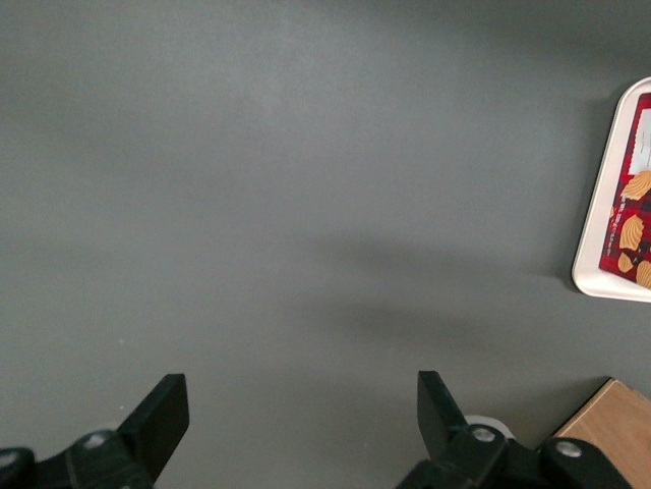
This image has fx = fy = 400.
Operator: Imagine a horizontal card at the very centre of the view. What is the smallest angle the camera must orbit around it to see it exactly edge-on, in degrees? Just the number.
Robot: 76
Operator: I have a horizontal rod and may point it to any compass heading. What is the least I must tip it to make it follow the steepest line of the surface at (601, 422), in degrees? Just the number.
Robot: 89
